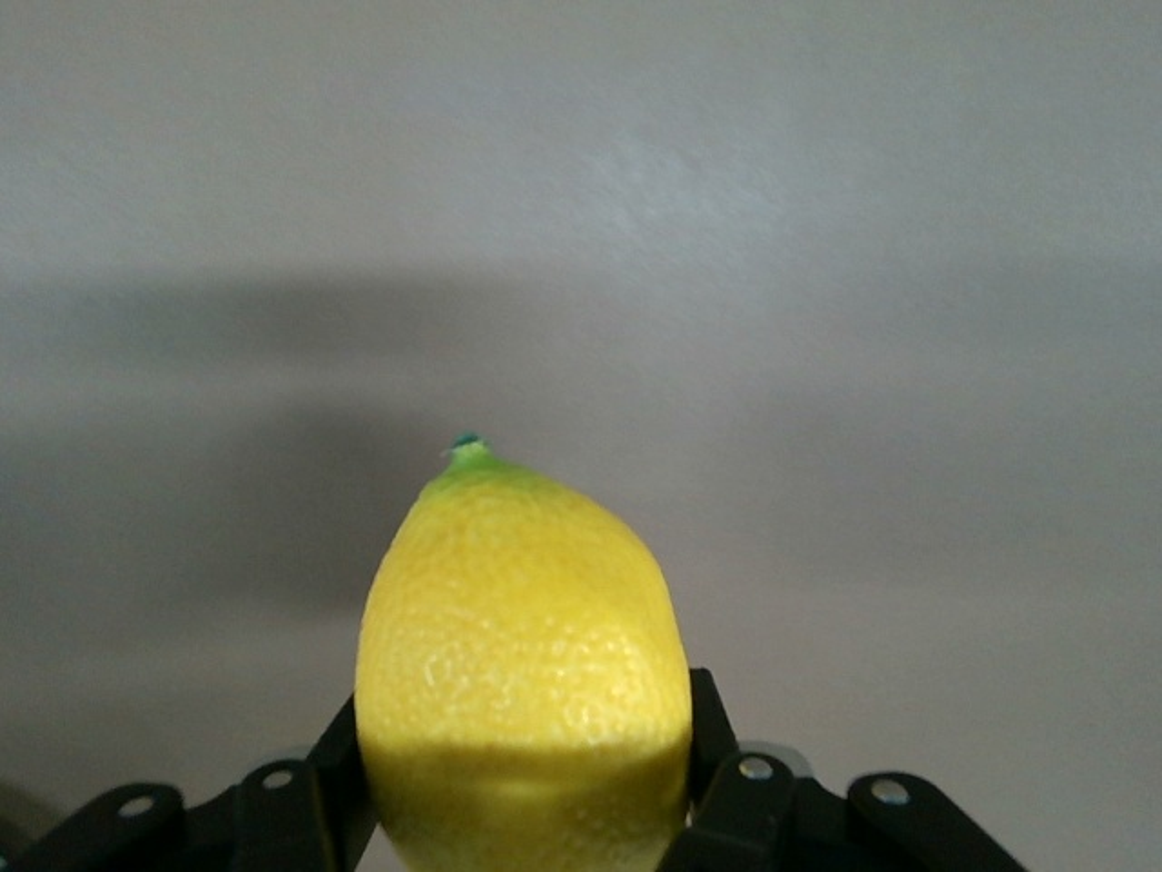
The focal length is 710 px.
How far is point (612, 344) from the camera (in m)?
0.276
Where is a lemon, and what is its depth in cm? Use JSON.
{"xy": [521, 680], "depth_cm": 11.1}
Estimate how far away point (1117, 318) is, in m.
0.294
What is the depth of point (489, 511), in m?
0.129
